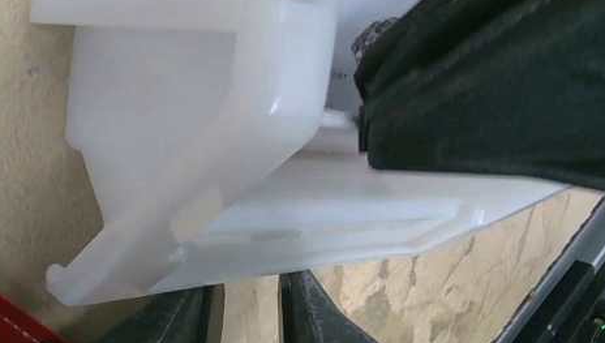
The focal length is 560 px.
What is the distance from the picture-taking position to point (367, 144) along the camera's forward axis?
0.322ft

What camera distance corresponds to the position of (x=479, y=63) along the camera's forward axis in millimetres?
83

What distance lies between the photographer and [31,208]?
0.393 ft

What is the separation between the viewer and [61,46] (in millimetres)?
118

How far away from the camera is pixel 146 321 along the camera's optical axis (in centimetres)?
9.7

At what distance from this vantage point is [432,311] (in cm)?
24.9

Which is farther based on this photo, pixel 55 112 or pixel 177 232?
pixel 55 112

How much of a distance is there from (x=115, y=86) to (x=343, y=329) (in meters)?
0.06

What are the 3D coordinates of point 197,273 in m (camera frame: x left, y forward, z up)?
(0.021, 0.108, -0.020)

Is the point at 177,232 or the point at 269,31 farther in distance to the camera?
the point at 177,232

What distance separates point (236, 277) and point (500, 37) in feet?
0.23

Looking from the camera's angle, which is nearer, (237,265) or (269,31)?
(269,31)

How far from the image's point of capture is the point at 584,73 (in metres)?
0.08

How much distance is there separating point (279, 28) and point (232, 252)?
0.05 meters

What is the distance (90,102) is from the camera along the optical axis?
0.363 ft

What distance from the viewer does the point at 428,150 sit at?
0.09 meters

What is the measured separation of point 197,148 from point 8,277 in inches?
2.74

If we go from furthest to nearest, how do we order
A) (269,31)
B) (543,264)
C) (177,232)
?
1. (543,264)
2. (177,232)
3. (269,31)

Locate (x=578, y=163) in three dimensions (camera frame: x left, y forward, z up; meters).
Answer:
(-0.044, 0.092, 0.001)

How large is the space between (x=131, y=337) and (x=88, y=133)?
4.4 centimetres

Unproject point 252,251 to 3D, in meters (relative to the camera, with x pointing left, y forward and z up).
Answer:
(0.010, 0.114, -0.016)

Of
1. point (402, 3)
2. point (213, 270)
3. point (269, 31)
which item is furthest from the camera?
point (402, 3)

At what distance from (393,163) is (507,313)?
0.24 metres
